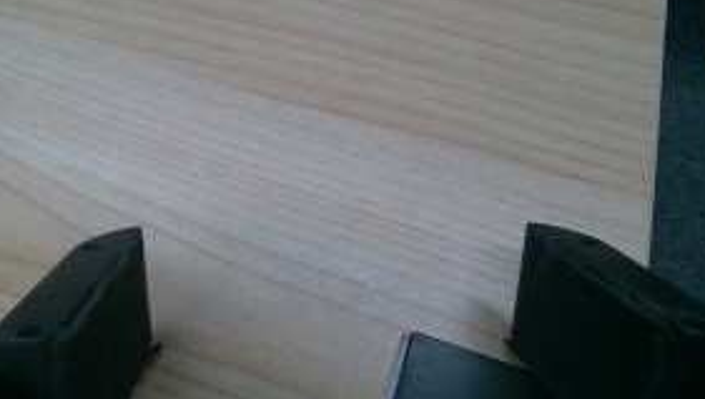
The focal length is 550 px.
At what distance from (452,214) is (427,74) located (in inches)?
1.68

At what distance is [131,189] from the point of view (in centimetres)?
12.0

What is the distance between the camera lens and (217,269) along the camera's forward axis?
11.2 centimetres

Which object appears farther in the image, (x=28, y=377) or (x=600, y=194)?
(x=600, y=194)

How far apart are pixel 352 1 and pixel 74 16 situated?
0.08 m

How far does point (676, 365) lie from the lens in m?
0.07

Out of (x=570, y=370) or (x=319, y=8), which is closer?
(x=570, y=370)

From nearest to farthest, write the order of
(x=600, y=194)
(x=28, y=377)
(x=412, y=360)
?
(x=28, y=377), (x=412, y=360), (x=600, y=194)

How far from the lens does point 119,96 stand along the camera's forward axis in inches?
5.25

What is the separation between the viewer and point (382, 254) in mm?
118

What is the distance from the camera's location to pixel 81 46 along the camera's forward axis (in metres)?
0.14

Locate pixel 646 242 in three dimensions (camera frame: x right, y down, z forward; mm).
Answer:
(63, 10, 127)

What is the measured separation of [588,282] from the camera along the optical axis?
7.7cm

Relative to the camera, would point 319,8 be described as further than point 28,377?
Yes

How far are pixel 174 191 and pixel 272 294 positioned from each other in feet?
0.11

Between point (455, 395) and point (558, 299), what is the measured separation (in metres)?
0.03

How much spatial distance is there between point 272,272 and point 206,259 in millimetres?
14

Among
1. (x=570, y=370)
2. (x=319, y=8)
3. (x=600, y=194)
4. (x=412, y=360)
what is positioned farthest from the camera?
(x=319, y=8)

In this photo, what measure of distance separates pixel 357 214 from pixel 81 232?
2.39 inches

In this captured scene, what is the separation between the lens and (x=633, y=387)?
0.07 m

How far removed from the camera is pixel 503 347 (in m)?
0.11

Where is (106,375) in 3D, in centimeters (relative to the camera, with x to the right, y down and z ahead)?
(-3.3, 2.4, 6.9)

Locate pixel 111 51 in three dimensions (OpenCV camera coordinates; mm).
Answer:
(-65, -40, 141)
